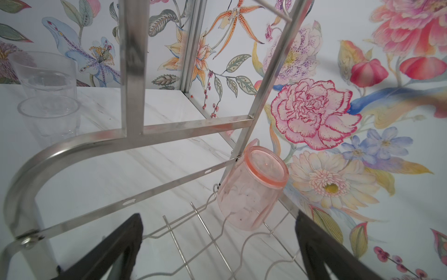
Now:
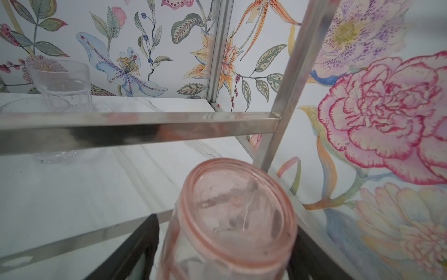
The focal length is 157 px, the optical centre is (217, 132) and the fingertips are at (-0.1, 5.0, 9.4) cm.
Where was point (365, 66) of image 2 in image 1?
[297, 81]
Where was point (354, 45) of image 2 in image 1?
[292, 66]
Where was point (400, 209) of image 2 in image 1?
[309, 164]
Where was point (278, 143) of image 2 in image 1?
[251, 132]
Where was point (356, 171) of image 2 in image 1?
[290, 145]
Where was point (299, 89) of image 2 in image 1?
[266, 97]
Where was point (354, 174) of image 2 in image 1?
[289, 147]
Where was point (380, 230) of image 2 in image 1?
[301, 177]
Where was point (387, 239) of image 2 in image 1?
[303, 182]
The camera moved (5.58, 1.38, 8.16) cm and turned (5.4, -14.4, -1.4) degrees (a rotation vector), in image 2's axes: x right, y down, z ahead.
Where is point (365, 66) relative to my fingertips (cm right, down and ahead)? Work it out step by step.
Match in image 1: (297, 81)
Lens distortion: small
Corrected for the turn = (297, 81) rotated by (-5.4, 14.4, 1.4) degrees = (353, 92)
Disparity in y = 92 - 66 = 26 px
Pixels from centre = 92 - 132 = -40 px
Depth = (focal length * move down - pixels from centre * move ahead) / disparity = (157 * 1.38 - (-40) * 8.16) / 26 = (216.66 - (-326.4)) / 26 = 543.06 / 26 = 20.9 cm
Right of the camera: about 19.9 cm
Down from the camera: about -8.2 cm
Offset = (right, down, depth) - fingertips = (19.9, -8.2, 20.9) - (-0.1, 5.0, 9.4) = (20.0, -13.2, 11.5) cm
Between the fingers? no
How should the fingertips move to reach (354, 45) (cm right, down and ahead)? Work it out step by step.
Match in image 1: (292, 66)
Lens distortion: small
Corrected for the turn = (292, 66) rotated by (-5.4, 14.4, 1.4) degrees = (346, 76)
Disparity in y = 76 - 45 = 31 px
Pixels from centre = 76 - 132 = -56 px
Depth = (focal length * move down - pixels from centre * move ahead) / disparity = (157 * 1.38 - (-56) * 8.16) / 31 = (216.66 - (-456.96)) / 31 = 673.62 / 31 = 21.7 cm
Right of the camera: about 19.1 cm
Down from the camera: about -11.3 cm
Offset = (right, down, depth) - fingertips = (19.1, -11.3, 21.7) - (-0.1, 5.0, 9.4) = (19.2, -16.3, 12.3) cm
Between the fingers? no
